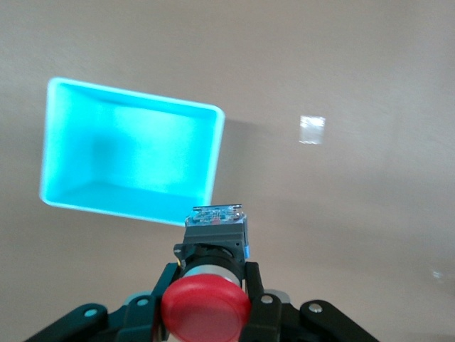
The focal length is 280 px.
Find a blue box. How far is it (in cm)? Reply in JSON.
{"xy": [129, 153], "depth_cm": 30.4}
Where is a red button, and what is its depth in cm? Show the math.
Location: (206, 308)
Edge pixels: (161, 308), (250, 308)
Apparent span = 250 - 161 = 89 px
Actual span ≈ 3.7 cm
Distance from the camera = focal length * actual span / apparent span = 280 * 3.7 / 89 = 11.6 cm
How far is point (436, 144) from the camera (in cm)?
31.6
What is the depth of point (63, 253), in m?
0.319
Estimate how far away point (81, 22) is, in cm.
28.2
